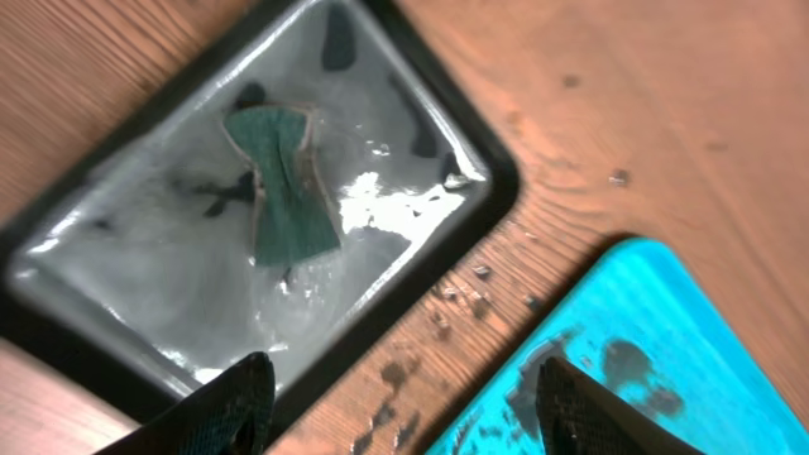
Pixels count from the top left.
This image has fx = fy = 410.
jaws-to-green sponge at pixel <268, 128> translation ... Left by 7.5cm, up by 2.3cm, forward by 15.5cm
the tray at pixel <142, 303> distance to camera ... 24.8cm
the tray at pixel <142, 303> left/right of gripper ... Left
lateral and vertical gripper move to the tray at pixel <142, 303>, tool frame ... Left by 16.0cm, down by 7.8cm
